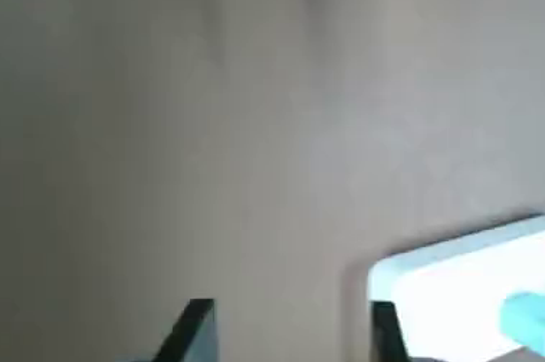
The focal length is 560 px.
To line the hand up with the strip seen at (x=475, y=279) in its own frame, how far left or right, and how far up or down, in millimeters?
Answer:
106 to the right, 67 down
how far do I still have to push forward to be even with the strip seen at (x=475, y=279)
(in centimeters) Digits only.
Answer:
22
